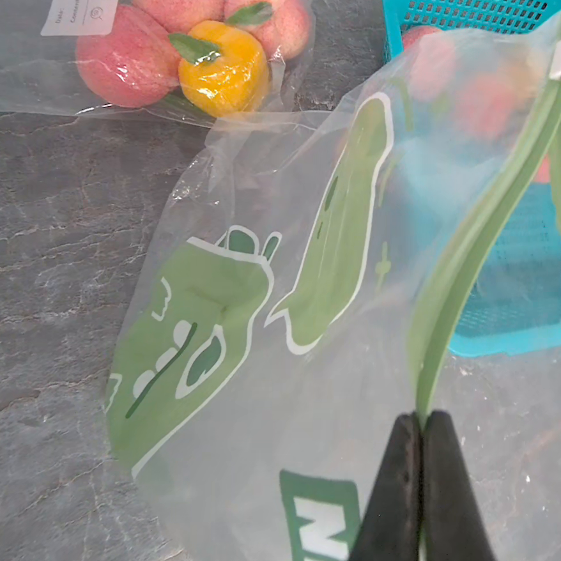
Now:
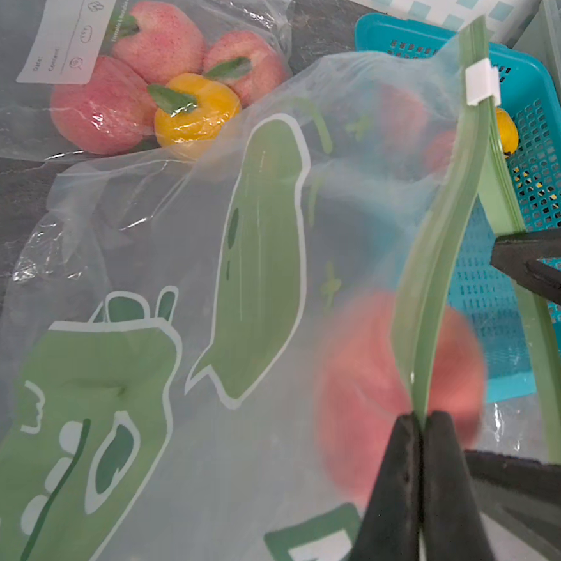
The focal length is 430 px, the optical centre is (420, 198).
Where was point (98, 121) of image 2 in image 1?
[122, 72]
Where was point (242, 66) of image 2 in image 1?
[263, 10]
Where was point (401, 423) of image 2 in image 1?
on the gripper
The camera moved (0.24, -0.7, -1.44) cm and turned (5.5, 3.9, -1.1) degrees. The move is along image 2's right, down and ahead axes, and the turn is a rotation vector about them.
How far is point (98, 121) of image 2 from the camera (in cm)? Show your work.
Same point in image 1: (122, 72)
Lens distortion: small, but non-square pixels can throw off triangulation
Depth ≈ 32.8 cm
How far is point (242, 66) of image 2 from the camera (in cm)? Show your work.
Same point in image 1: (263, 10)
Lens distortion: small, but non-square pixels can throw off triangulation
Depth ≈ 39.8 cm
